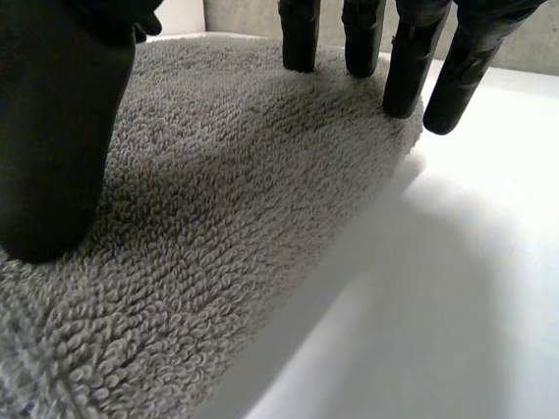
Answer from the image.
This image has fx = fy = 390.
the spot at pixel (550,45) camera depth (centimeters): 51.2
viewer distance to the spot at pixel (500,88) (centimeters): 46.4
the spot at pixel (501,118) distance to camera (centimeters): 36.1
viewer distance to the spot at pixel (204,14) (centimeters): 87.7
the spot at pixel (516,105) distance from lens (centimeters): 40.2
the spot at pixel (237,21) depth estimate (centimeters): 83.8
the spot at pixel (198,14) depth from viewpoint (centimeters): 86.1
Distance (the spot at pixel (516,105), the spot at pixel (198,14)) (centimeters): 70.6
